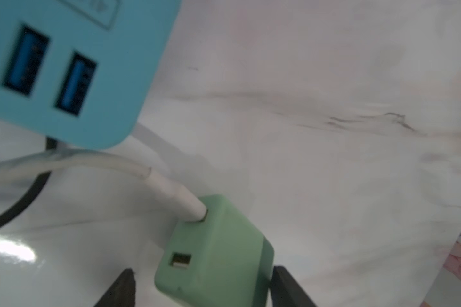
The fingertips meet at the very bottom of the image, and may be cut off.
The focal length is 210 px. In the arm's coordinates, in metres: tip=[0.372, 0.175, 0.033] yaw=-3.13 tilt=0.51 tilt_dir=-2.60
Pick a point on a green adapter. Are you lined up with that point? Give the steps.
Green adapter: pixel (218, 277)
Where the gripper would land: (200, 285)
Offset right in the picture ~ -0.001 m
Offset up in the picture ~ 0.016 m
Picture right, in the arm's axes = (cos(yaw), sin(yaw)) = (cos(-3.13), sin(-3.13)) = (-1.000, -0.012)
Picture up, in the arm's axes = (-sin(yaw), cos(yaw)) = (0.012, -1.000)
Move = offset right * picture right + offset up * picture up = -0.001 * (-1.000, -0.012) + 0.016 * (0.012, -1.000) = (0.001, -0.016) m
Goal = tip + move = (0.372, 0.175) + (0.001, -0.016) = (0.373, 0.159) m
Length of the move = sqrt(0.001**2 + (-0.016)**2) = 0.016 m
Lined up (within 0.02 m)? 0.016 < 0.02, so yes
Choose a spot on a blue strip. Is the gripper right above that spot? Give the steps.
Blue strip: pixel (131, 62)
Where the gripper would land: (200, 285)
Offset right in the picture ~ -0.027 m
Offset up in the picture ~ 0.081 m
Picture right, in the arm's axes = (cos(yaw), sin(yaw)) = (cos(-3.13), sin(-3.13)) = (-1.000, -0.012)
Picture up, in the arm's axes = (-sin(yaw), cos(yaw)) = (0.012, -1.000)
Move = offset right * picture right + offset up * picture up = -0.027 * (-1.000, -0.012) + 0.081 * (0.012, -1.000) = (0.028, -0.081) m
Goal = tip + move = (0.372, 0.175) + (0.028, -0.081) = (0.400, 0.094) m
Length of the move = sqrt(0.028**2 + (-0.081)**2) = 0.086 m
Lined up (within 0.02 m)? 0.086 >= 0.02, so no
